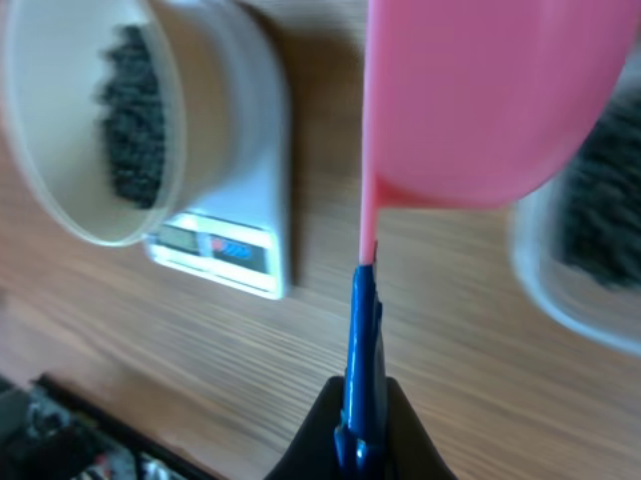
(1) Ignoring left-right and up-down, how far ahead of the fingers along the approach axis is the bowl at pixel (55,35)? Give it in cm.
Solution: About 24 cm along the axis.
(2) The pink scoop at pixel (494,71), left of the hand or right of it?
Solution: The pink scoop at pixel (494,71)? right.
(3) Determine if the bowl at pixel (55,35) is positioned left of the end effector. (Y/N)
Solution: Y.
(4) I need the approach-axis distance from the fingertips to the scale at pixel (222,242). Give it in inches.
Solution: 10 in forward.
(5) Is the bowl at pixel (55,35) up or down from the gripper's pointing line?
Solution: In the gripper's own frame, the vertical direction toward the bowl at pixel (55,35) is up.
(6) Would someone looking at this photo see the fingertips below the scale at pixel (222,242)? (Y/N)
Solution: Y.
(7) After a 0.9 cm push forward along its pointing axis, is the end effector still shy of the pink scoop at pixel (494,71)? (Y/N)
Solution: Y.
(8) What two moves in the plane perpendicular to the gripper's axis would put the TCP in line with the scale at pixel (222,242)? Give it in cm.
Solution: You'd move 12 cm to the left and 7 cm down.
